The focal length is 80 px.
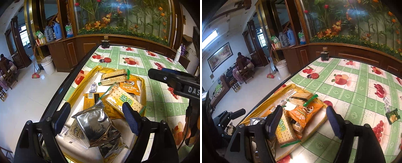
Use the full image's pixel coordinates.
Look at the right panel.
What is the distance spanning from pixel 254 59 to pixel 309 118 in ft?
14.781

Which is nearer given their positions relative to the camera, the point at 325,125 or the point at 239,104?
the point at 325,125

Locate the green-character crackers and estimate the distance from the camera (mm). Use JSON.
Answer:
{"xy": [284, 130], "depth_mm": 155}

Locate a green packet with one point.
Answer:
(393,116)

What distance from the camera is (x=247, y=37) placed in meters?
2.839

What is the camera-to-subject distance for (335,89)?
292 mm

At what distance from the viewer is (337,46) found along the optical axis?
3.181 feet

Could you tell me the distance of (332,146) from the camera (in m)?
0.143

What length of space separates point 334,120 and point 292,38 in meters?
1.627

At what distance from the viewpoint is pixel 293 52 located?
138.9cm

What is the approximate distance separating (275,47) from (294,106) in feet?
6.182

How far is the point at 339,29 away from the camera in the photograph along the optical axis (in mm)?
803

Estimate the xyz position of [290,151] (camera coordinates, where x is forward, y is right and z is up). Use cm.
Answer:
(14.7, -3.6, -17.0)

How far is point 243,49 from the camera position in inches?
124.71

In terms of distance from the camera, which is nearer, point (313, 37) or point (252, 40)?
point (313, 37)

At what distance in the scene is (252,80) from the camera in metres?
2.437

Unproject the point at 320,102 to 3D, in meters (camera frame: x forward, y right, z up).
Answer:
(0.225, 0.049, -0.049)

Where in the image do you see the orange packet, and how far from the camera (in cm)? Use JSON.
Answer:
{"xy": [305, 113], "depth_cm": 19.6}

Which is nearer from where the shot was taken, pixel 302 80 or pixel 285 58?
pixel 302 80

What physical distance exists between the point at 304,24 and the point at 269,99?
1.351 m
